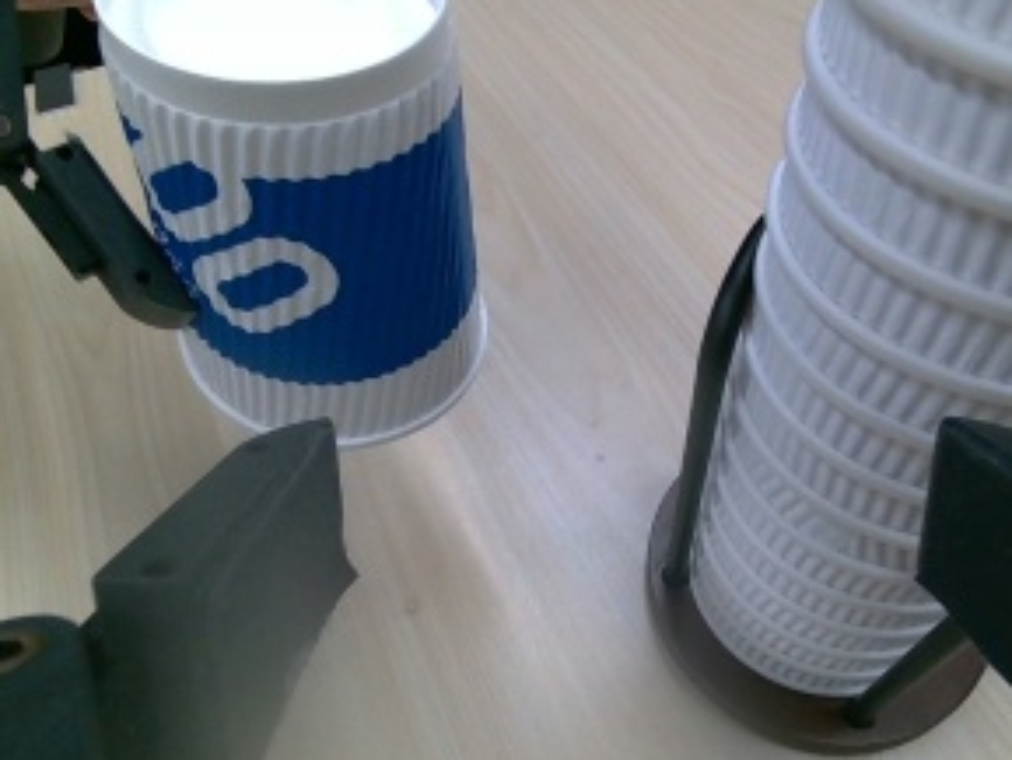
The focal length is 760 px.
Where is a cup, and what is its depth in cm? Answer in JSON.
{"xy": [288, 89], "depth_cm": 11.7}
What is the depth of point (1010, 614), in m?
0.081
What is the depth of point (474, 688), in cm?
23.2
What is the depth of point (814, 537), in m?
0.161
